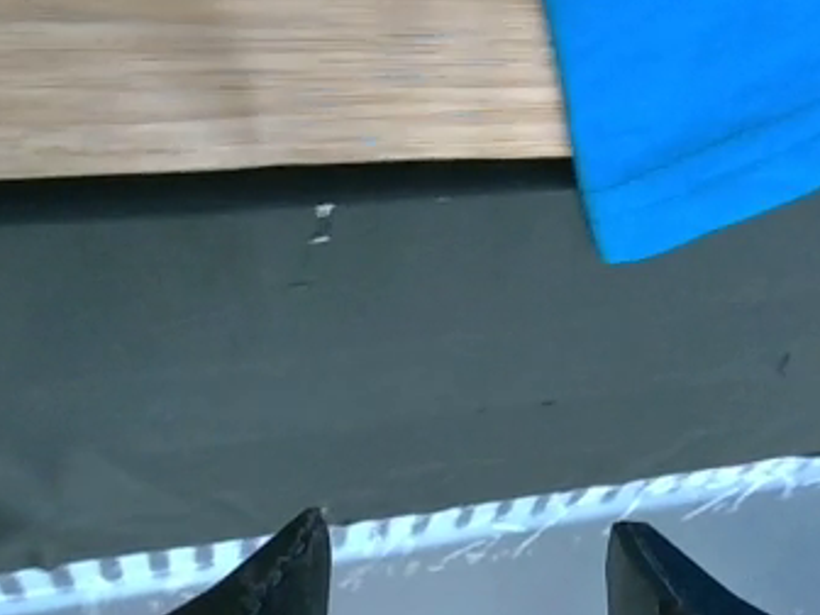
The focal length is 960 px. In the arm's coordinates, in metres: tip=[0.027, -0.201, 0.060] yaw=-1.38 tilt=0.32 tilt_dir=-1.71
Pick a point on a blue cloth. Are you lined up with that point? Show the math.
Blue cloth: pixel (777, 6)
Going straight down, the gripper lands at: (389, 298)
Offset right in the image ≈ 0.065 m
Offset up in the image ≈ 0.050 m
Image right, in the arm's axes = (cos(yaw), sin(yaw)) = (cos(-1.38), sin(-1.38)) = (0.190, -0.982)
Image up, in the arm's axes = (-sin(yaw), cos(yaw)) = (0.982, 0.190)
Move = offset right × image right + offset up × image up = 0.065 × (0.190, -0.982) + 0.050 × (0.982, 0.190) = (0.061, -0.054) m
New position = tip + move = (0.027, -0.201) + (0.061, -0.054) = (0.088, -0.255) m
Distance to move = √(0.061² + (-0.054)²) = 0.081 m
Lined up (within 0.02 m)? 0.081 ≥ 0.02, so no
